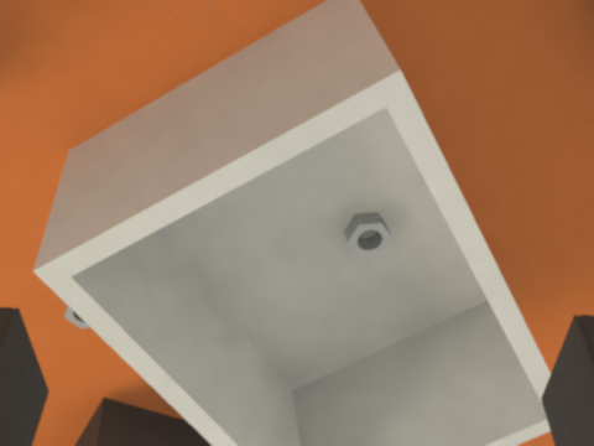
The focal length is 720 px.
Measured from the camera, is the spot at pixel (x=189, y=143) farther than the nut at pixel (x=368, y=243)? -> no
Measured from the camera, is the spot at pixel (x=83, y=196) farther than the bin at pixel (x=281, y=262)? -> no
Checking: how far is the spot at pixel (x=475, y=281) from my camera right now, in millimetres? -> 324 millimetres
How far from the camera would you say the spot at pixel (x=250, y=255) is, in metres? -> 0.301 metres
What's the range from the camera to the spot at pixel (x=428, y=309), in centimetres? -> 33.0 centimetres
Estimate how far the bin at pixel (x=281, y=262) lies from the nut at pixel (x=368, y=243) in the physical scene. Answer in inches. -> 1.5 inches
